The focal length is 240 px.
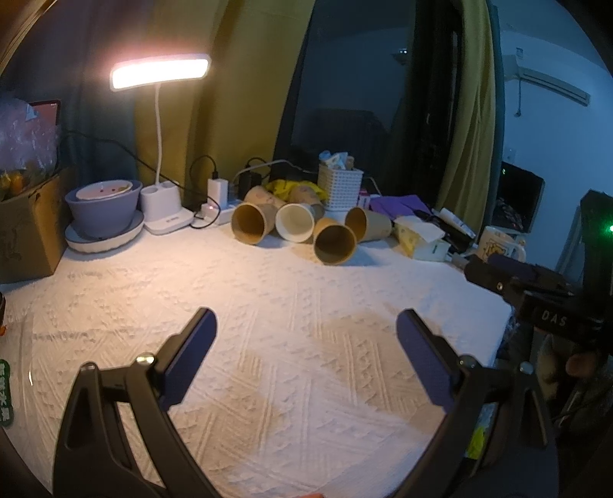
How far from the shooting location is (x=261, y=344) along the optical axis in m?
0.223

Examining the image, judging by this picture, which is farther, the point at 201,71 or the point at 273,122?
the point at 273,122

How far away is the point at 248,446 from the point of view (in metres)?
0.125

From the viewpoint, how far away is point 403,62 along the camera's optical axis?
838 millimetres

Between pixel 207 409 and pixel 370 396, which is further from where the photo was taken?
pixel 370 396

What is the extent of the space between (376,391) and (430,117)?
1.237 m

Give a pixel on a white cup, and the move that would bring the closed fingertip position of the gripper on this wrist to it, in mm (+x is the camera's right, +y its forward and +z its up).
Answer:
(295, 222), offset (-17, 309, 83)

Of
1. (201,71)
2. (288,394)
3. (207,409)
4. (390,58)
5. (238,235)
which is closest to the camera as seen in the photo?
(207,409)

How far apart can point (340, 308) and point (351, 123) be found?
0.714 m

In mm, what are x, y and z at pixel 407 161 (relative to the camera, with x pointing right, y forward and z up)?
(544, 1110, 461)

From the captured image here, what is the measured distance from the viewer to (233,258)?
1.181 feet

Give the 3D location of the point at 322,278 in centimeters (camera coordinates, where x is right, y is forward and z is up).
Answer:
(2.7, 34.8, -4.5)

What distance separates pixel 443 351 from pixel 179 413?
0.189 m

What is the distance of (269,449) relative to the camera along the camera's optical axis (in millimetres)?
126

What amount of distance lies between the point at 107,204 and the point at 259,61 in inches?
16.63

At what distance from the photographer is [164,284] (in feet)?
0.881

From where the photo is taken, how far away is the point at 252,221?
0.437 metres

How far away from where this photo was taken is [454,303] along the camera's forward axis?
0.320 metres
